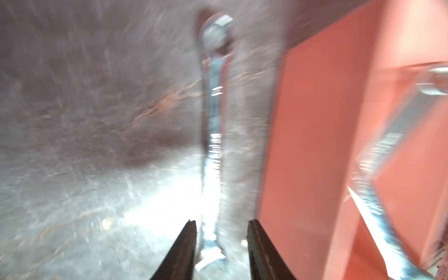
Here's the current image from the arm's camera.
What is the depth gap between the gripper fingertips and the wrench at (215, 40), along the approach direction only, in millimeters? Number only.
87
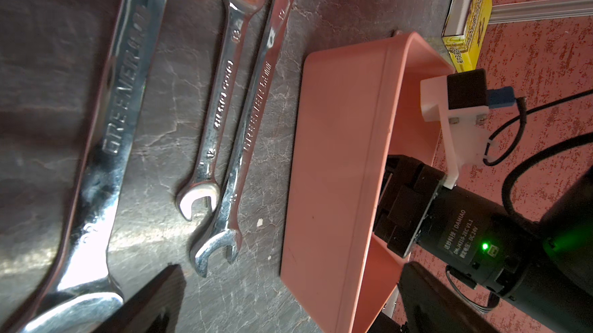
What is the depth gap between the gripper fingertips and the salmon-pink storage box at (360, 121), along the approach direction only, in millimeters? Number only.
80
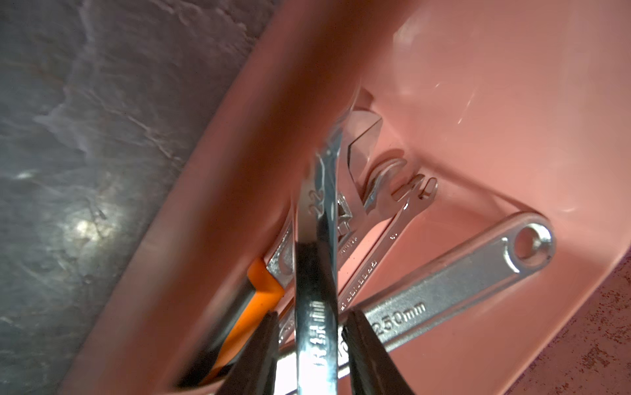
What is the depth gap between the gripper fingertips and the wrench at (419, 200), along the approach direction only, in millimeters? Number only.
64
